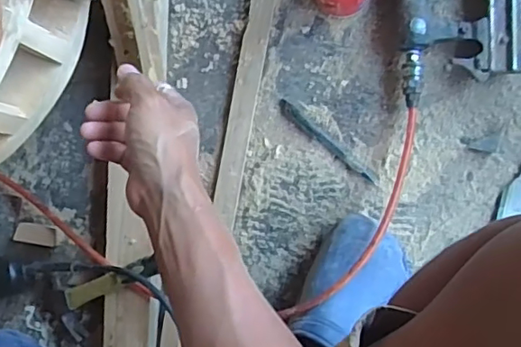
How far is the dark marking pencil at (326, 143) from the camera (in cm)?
64.5
